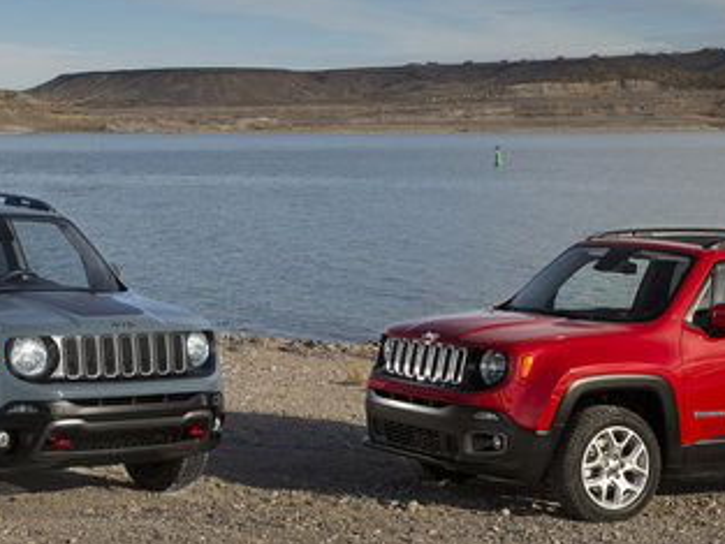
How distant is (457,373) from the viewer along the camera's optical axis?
9.45 m

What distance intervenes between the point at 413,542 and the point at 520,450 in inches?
37.2

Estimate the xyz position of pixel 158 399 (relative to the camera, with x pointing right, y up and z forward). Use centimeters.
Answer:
(-121, -76, 900)

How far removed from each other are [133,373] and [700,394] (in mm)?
3502

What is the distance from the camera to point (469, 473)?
32.8 feet

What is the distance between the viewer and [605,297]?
3067cm

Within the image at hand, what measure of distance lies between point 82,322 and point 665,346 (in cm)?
356

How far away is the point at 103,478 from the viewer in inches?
411

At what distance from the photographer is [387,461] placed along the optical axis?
11.6 m

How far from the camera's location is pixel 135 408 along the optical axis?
29.1ft

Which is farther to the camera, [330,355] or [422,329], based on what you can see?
[330,355]

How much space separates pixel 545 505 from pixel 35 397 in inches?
134

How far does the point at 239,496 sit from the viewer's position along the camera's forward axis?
9.97 metres

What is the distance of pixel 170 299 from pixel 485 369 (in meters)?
22.6

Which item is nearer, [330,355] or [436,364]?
[436,364]

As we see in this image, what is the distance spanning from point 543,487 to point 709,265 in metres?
1.79

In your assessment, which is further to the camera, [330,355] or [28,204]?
[330,355]

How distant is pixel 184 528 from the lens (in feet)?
29.0

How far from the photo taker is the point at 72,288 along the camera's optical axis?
9.74 meters

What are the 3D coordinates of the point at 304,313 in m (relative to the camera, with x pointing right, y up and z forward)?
(-1.10, -0.79, 28.77)

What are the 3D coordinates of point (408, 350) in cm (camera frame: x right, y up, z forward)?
(30, -51, 987)
